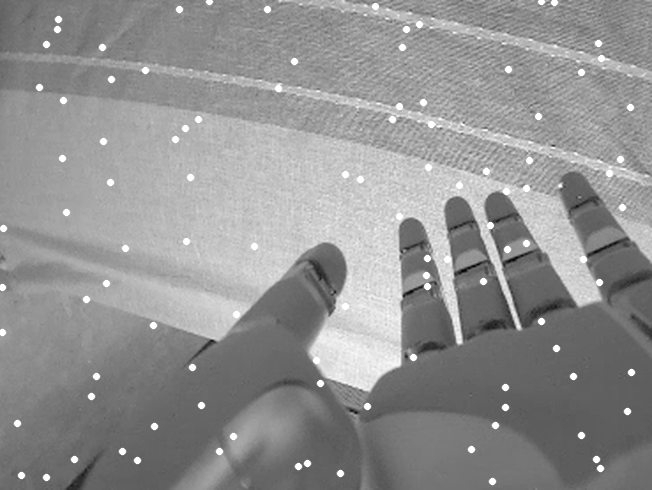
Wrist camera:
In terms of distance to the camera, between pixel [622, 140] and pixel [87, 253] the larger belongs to pixel [87, 253].
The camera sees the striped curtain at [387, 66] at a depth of 511 millimeters.
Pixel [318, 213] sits 657 millimeters from the camera.
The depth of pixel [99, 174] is 839 millimeters.
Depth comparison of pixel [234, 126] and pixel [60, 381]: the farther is pixel [60, 381].
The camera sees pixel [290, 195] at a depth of 667 millimeters.
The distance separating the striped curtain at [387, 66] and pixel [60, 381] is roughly 1320 millimeters.
